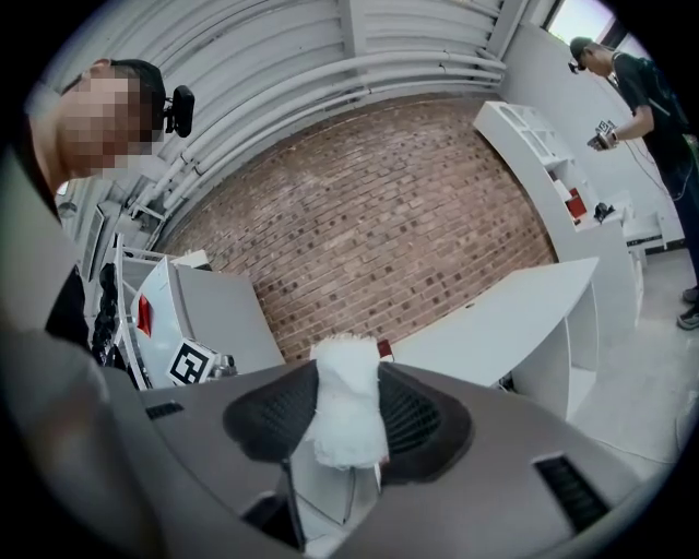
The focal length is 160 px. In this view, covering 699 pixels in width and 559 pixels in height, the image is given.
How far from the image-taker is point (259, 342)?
2.578 ft

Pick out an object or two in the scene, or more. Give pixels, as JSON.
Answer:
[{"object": "wad", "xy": [346, 385]}]

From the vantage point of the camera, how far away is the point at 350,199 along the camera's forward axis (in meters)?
0.998

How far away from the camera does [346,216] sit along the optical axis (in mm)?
991

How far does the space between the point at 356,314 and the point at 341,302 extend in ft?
0.374

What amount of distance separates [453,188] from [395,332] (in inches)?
41.04

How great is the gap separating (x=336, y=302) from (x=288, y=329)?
0.357 meters

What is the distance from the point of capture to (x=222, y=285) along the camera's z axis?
2.300 feet

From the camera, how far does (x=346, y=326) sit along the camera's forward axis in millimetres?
948

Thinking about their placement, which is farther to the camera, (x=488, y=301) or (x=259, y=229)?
(x=259, y=229)

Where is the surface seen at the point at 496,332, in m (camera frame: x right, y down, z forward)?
(0.527, 0.190, 0.471)

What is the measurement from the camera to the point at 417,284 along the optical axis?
926 millimetres

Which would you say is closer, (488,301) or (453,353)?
(453,353)

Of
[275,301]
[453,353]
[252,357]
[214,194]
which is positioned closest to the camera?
[453,353]

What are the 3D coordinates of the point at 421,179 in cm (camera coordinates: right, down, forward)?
(47.0, -68.5, 96.7)

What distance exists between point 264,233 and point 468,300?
1.403 meters

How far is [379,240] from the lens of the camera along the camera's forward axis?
963 millimetres

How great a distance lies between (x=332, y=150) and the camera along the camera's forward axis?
1043 millimetres
